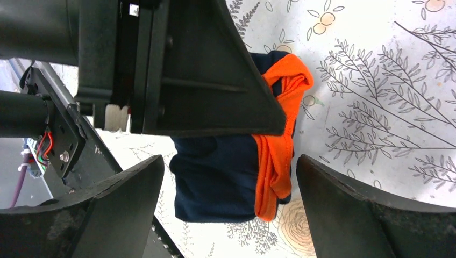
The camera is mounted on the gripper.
**Question:** Exercise: find the lateral displacement from the fingertips to the navy fabric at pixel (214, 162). In mm, please.
**Answer:** left 8 millimetres

